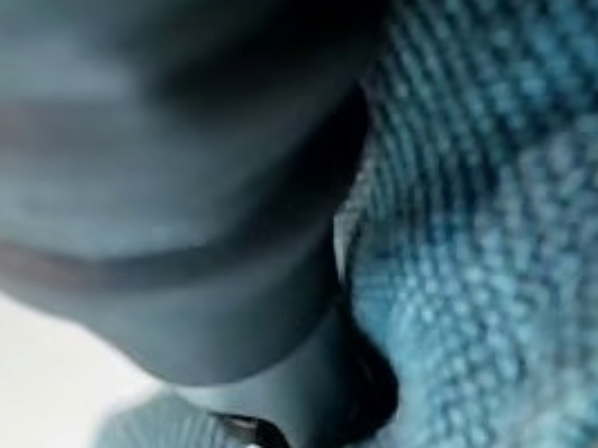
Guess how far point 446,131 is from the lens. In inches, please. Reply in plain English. From the viewpoint of this photo, point 446,131 is 3.0 in away.
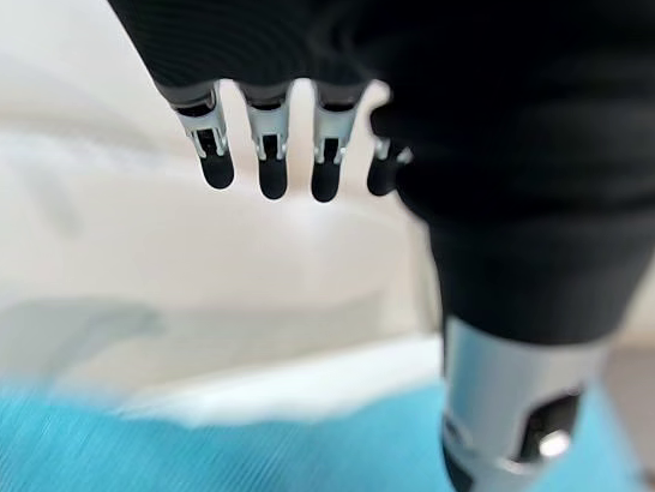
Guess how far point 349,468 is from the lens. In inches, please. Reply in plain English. From the viewpoint of this photo, point 349,468 is 5.6 in away.
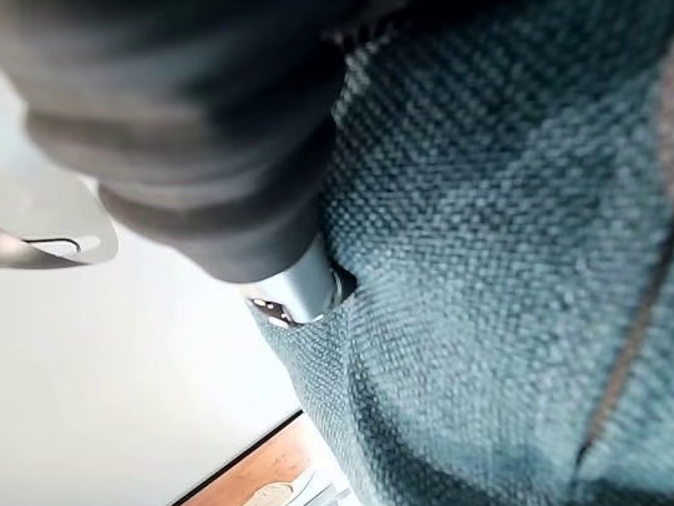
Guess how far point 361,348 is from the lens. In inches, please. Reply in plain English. From the viewpoint of this photo, point 361,348 is 3.8 in away.
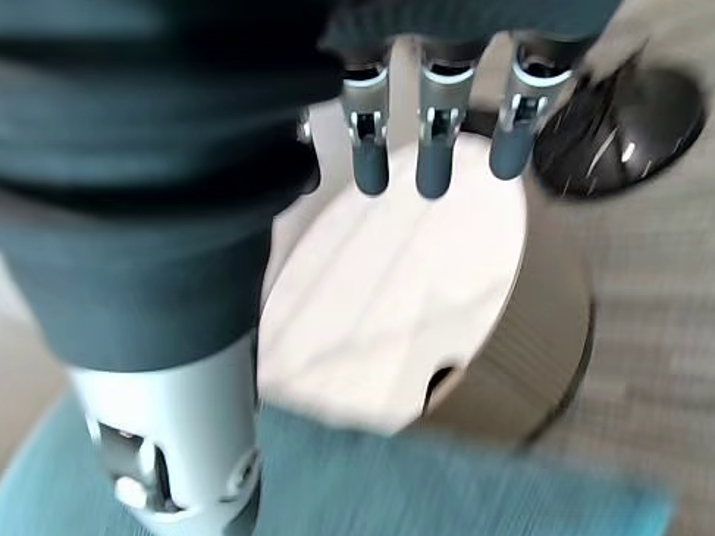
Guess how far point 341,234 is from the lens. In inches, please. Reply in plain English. From the viewpoint of this photo, point 341,234 is 32.9 in away.
